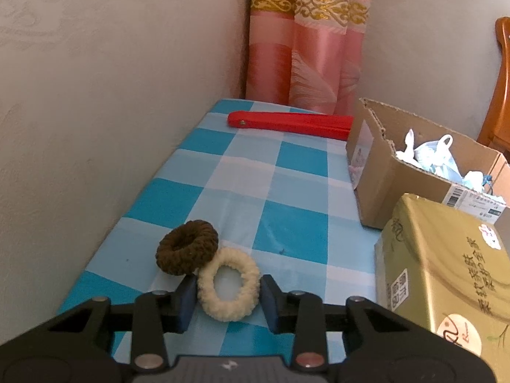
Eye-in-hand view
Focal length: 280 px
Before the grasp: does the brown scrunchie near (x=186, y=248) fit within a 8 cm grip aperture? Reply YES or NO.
YES
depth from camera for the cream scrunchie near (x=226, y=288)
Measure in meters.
0.158 m from the camera.
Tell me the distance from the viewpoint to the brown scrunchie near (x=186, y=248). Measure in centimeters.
15.6 cm from the camera.
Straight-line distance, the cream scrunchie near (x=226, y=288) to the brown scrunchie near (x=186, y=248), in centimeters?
Roughly 3.4 cm in a straight line.
